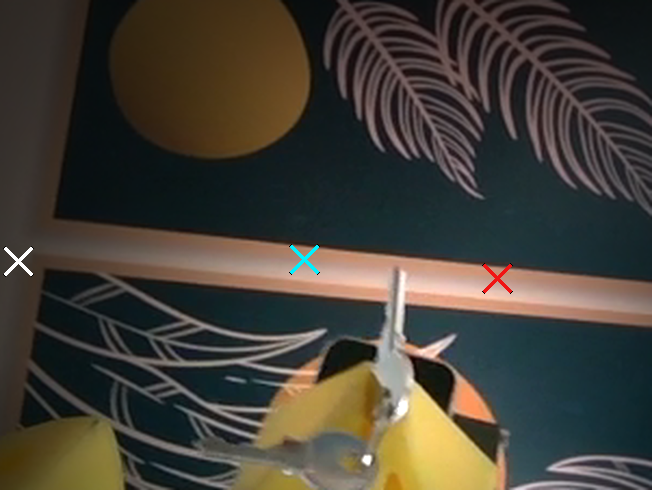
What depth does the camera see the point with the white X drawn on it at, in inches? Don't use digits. Twenty-nine inches
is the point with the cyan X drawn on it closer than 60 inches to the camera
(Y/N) Y
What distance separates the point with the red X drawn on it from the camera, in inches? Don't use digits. Thirty-one inches
